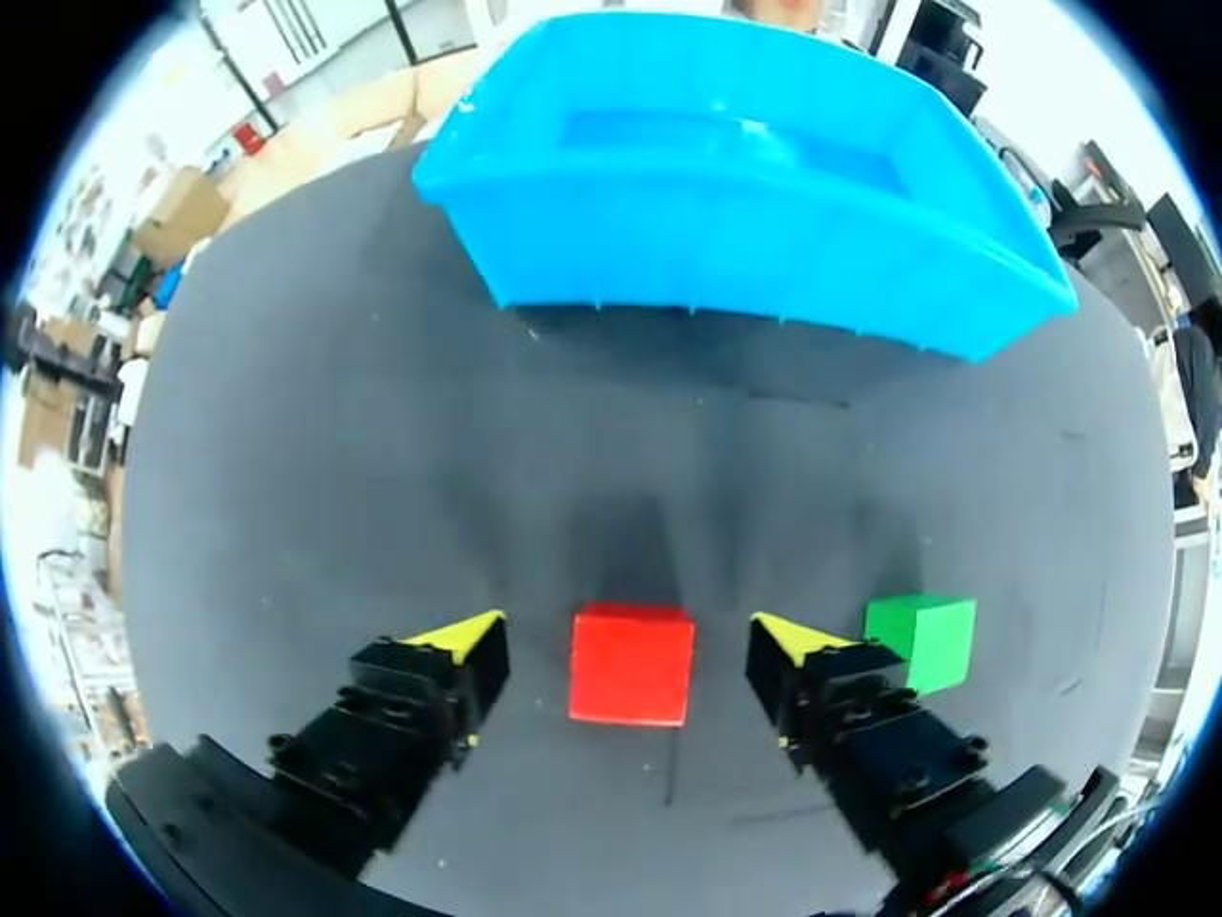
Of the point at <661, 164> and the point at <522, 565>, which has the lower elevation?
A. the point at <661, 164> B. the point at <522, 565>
B. the point at <522, 565>
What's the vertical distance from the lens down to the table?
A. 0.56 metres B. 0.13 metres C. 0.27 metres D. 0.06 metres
B. 0.13 metres
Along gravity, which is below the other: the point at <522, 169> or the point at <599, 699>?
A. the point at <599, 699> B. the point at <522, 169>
A. the point at <599, 699>
